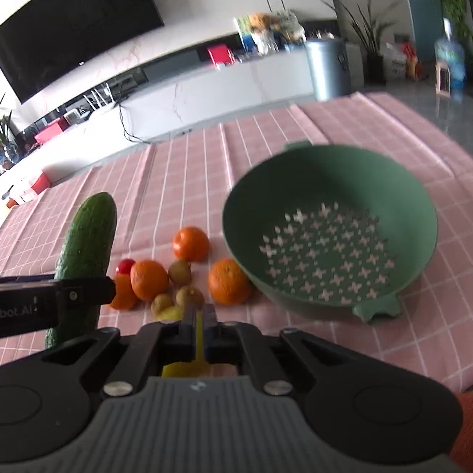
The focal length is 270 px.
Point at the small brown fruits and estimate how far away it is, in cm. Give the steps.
Pixel: (179, 273)
Edges: (168, 276), (191, 272)
Size in pixels = sqrt((191 - 168)^2 + (276 - 272)^2) = 23 px
Actual size: about 2.5 cm
Depth = focal length * actual size / size in pixels = 270 * 2.5 / 23 = 29.3 cm
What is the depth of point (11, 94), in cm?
153.2
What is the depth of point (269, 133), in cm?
47.6
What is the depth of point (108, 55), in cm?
147.2
